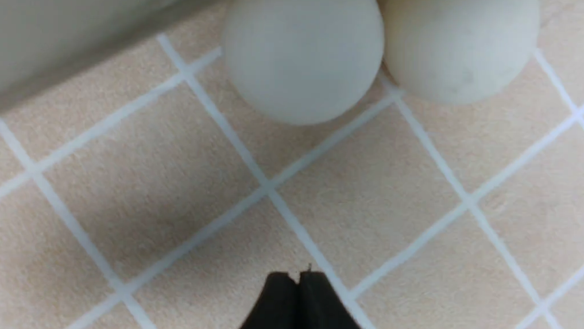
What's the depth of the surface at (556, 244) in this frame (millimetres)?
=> 164 millimetres
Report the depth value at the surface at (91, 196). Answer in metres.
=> 0.138 metres
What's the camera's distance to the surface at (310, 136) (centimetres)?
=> 15.3 centimetres
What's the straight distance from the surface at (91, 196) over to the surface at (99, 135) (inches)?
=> 0.7 inches
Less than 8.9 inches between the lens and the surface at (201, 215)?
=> Yes
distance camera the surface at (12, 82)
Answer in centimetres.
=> 5.3 centimetres
